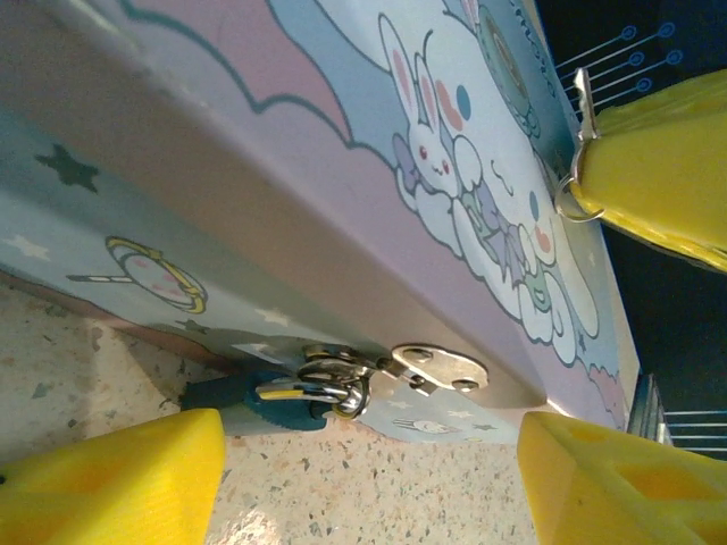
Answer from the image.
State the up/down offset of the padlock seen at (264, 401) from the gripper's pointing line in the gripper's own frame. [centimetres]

up: 0.6 cm

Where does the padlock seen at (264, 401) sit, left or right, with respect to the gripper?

left

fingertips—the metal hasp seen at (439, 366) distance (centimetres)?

2.6 cm

